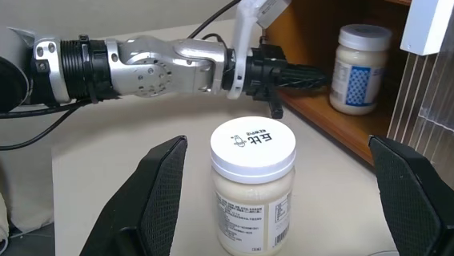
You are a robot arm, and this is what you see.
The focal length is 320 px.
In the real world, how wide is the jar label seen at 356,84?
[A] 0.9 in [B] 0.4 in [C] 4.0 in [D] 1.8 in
[D] 1.8 in
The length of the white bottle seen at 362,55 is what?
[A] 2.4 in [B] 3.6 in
[B] 3.6 in
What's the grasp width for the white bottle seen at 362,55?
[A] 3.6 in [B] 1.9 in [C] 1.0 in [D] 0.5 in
[B] 1.9 in
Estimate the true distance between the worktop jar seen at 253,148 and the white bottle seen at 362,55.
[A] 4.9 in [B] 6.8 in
[B] 6.8 in
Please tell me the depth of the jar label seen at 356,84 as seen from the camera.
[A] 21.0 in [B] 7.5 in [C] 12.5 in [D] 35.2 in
[C] 12.5 in
